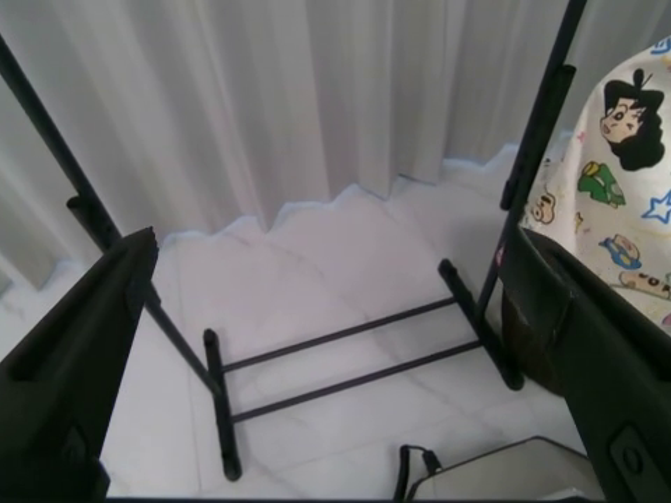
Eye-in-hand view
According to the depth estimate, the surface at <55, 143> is 0.519 m from the camera.
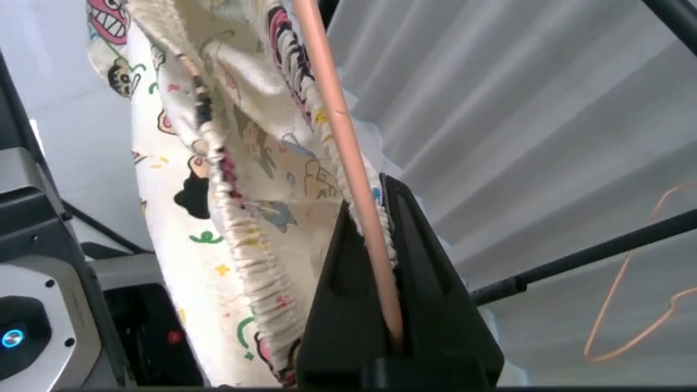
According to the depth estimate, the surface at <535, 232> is 1.113 m from the camera.
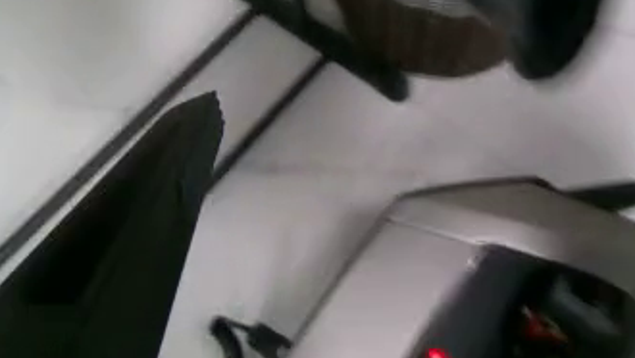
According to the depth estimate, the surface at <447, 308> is 0.588 m from the camera.
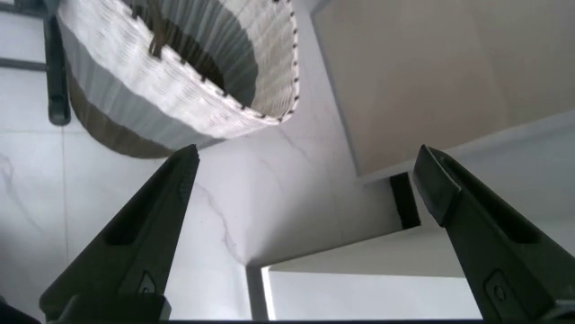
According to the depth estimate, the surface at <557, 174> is 0.800 m from the camera.
